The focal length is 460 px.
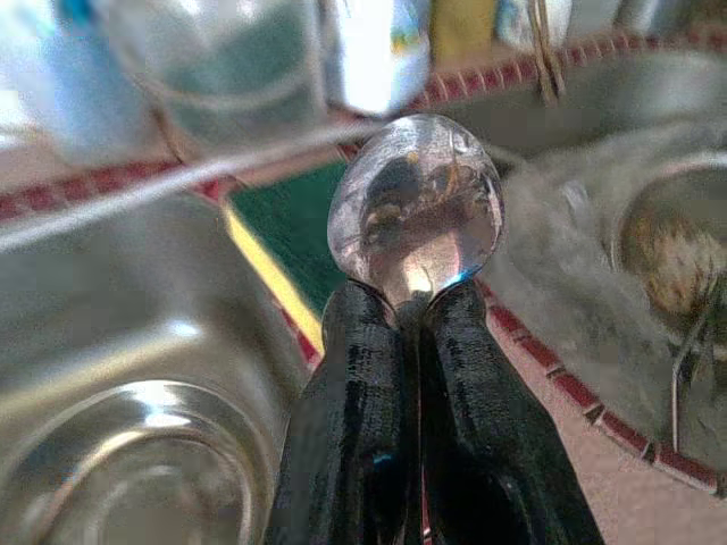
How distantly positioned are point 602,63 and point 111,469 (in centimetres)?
52.4

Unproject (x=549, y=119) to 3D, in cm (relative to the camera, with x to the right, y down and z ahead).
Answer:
(16.9, -14.0, 43.1)

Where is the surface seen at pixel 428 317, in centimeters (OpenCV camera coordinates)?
(1.1, 0.9, 8.8)

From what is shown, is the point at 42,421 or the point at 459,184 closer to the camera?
the point at 459,184

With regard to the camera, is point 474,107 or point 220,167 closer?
point 220,167

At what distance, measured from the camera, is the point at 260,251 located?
0.207 meters

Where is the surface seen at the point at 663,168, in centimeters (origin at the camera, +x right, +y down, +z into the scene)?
(25.7, -8.7, 39.9)

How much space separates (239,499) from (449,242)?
0.263m

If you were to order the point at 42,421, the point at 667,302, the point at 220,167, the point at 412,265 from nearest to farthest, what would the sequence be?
the point at 412,265
the point at 220,167
the point at 42,421
the point at 667,302

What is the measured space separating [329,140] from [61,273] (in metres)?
0.190

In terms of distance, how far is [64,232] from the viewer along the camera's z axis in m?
0.271

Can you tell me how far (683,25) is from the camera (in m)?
0.450

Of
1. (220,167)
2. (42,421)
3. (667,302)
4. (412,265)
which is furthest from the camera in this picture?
(667,302)

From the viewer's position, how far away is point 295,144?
28.4cm

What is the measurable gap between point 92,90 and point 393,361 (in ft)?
0.914

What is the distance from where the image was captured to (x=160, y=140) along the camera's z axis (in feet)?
0.991

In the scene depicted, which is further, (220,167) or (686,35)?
(686,35)

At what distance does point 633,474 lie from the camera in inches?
6.03

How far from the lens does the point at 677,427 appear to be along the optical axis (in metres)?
0.313

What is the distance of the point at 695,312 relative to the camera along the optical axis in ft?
1.290

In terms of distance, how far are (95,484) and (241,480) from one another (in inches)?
3.87

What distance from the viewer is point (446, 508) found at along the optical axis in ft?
0.207
